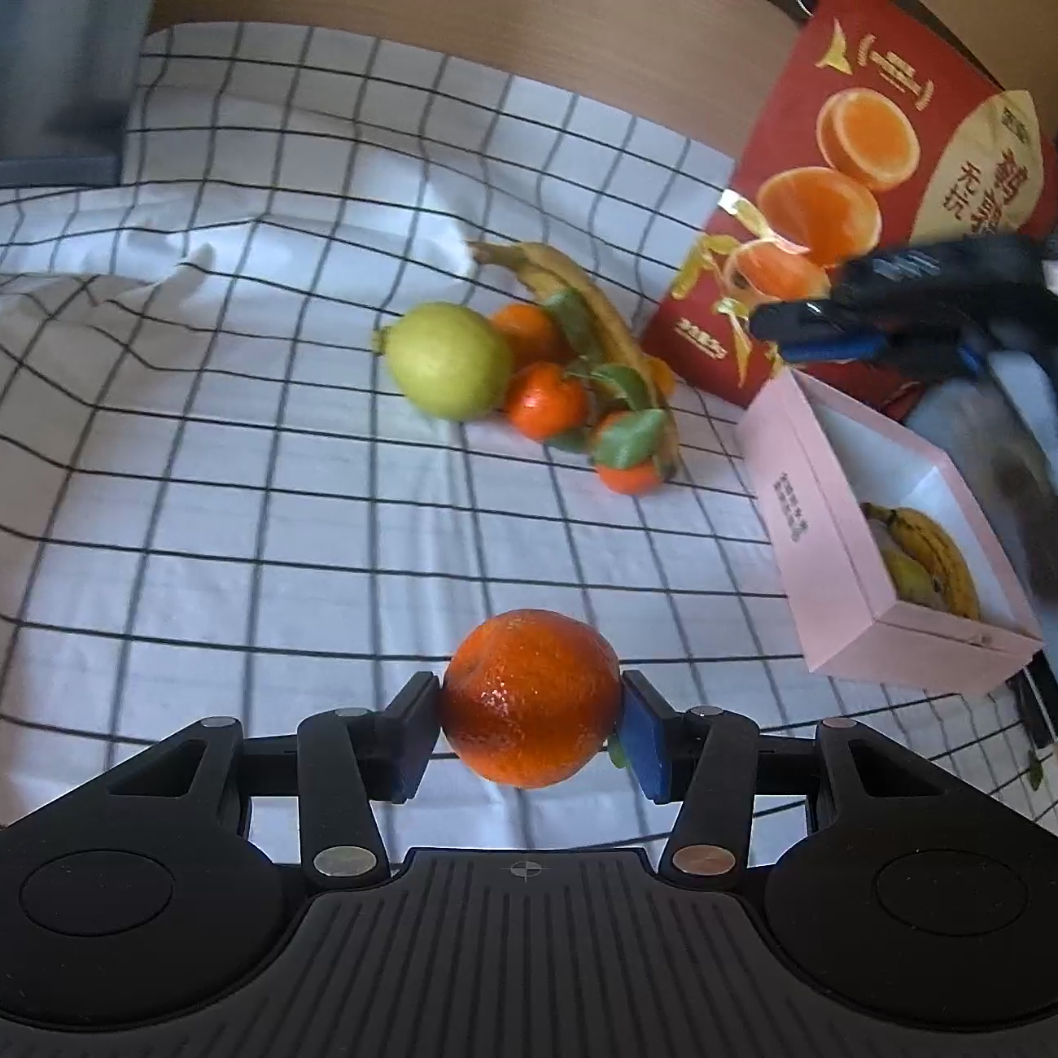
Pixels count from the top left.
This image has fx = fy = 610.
> How far does the cloth at [197, 530] sit from the tall red bag at [889, 163] in centimetres? Tell me briefly.
They're about 45.6 cm apart.
> What's the actual width across the green pear at [449, 359] in centimetres? Tell me briefly.
5.8 cm or so.
> Depth estimate for the pink box at [807, 522], please. In centimetres, please. Tell me briefly.
It's about 31.7 cm away.
